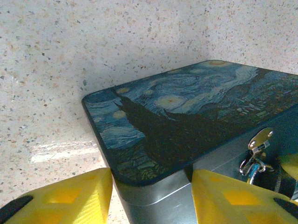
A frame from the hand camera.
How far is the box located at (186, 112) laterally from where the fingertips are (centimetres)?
2.3 cm right
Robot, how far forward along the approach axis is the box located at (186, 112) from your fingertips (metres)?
~0.042 m
